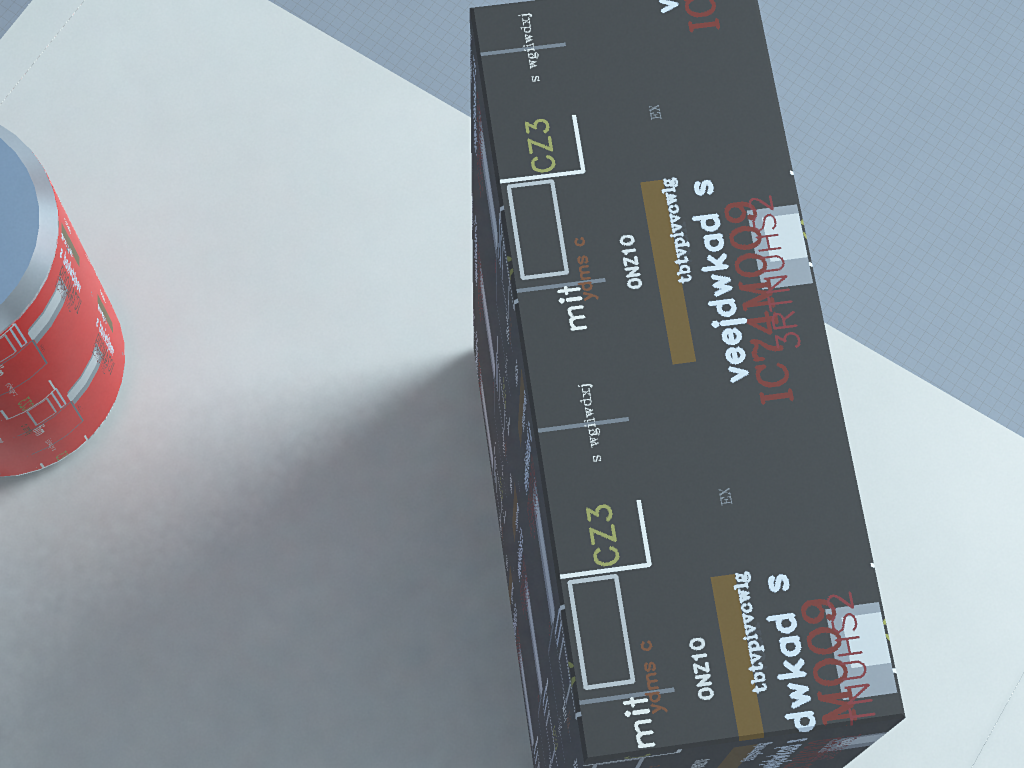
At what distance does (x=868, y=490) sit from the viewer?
601 millimetres

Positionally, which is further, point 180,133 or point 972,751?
point 180,133

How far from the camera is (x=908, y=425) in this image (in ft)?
1.995

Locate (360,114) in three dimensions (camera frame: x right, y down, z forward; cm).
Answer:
(-5.0, -8.9, 64.1)

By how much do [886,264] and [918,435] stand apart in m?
1.318

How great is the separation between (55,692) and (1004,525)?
29.2cm

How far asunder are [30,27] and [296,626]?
0.224m

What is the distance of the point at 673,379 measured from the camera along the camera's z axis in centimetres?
38.7

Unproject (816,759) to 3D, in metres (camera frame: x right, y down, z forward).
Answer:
(0.064, 0.079, 0.409)

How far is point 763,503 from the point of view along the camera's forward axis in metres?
0.379

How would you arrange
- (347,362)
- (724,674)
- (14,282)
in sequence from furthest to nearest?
(347,362) → (14,282) → (724,674)

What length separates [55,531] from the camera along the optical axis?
59.3cm

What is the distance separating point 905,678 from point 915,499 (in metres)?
0.056

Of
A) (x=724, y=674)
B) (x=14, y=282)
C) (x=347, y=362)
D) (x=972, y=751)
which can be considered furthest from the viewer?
(x=347, y=362)

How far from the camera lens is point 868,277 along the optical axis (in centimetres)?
189.2

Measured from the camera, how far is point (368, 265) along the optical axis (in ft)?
2.044

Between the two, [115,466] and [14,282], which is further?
[115,466]

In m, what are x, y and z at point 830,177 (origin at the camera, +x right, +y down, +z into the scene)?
(0.315, -0.205, 1.926)

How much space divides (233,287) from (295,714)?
13.8cm

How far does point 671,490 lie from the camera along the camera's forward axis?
38.0cm

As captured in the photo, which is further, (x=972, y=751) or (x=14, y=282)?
(x=972, y=751)

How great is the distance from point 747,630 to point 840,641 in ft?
0.058

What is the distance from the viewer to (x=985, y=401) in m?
1.852
